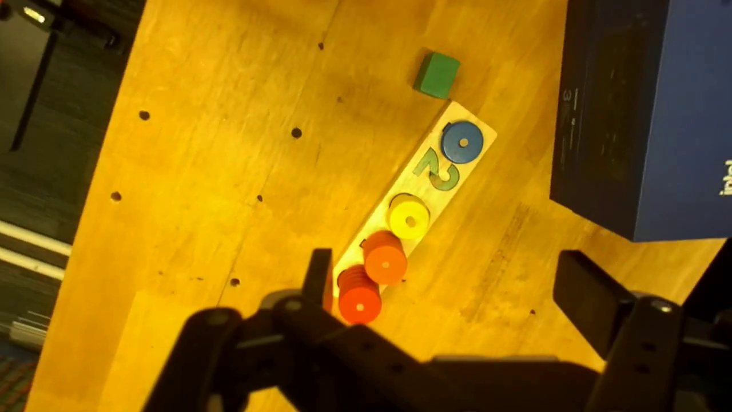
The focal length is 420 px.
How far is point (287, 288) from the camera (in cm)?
42.0
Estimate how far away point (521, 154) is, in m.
0.396
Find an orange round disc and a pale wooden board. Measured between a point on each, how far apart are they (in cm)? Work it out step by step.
Orange round disc: pixel (385, 258), depth ≈ 36.4 cm
Pale wooden board: pixel (410, 183), depth ≈ 38.5 cm
Gap in the image plane ≈ 7.0 cm
Depth gap = 38.5 − 36.4 = 2.1 cm
Straight-line distance = √(gap in the image plane² + depth gap²) = √(7.0² + 2.1²) = 7.3 cm
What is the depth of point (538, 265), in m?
0.430
